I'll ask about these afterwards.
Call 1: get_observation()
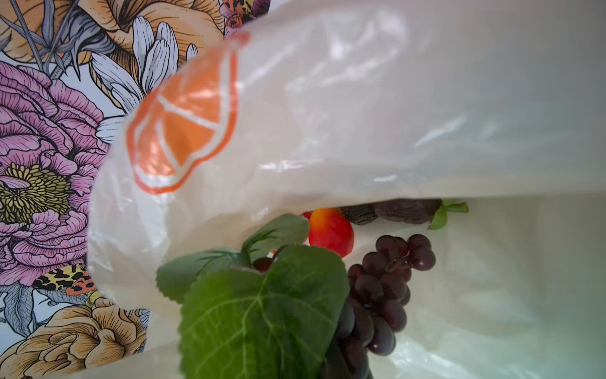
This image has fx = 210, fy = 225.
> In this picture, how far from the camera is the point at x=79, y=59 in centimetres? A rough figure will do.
33 cm
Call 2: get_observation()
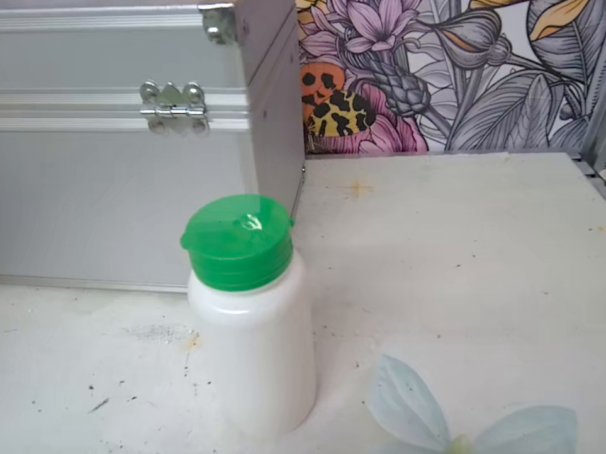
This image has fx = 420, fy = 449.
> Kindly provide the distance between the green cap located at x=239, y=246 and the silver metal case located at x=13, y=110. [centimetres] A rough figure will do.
16 cm
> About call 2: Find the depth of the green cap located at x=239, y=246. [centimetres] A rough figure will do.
15 cm
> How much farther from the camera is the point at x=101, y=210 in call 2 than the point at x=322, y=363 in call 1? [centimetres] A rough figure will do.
19 cm
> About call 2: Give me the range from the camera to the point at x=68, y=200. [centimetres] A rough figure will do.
25 cm
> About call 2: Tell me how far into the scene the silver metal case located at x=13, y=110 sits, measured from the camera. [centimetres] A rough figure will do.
23 cm
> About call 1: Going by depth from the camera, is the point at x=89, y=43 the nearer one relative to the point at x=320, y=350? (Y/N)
N
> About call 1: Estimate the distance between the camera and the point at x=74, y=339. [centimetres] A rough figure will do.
45 cm
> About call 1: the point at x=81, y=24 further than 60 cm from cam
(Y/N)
N
